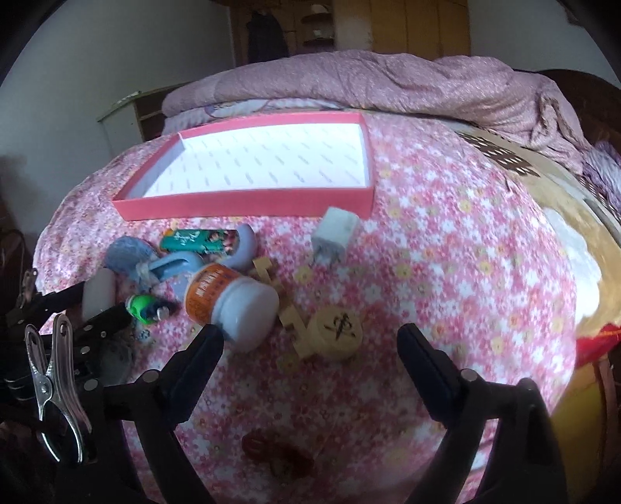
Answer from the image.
- Nearer to camera: the spot at [325, 368], or the spot at [502, 206]?
= spot at [325, 368]
- Need to know if the spot at [118, 161] is further from the camera than the spot at [264, 367]. Yes or no?
= Yes.
- From where the camera sits, does the spot at [479, 117] lie nearer than the spot at [202, 252]? Yes or no?
= No.
- At what distance from the camera does the spot at [236, 387] appear in mm? Roughly is fine. Digits only.
= 122
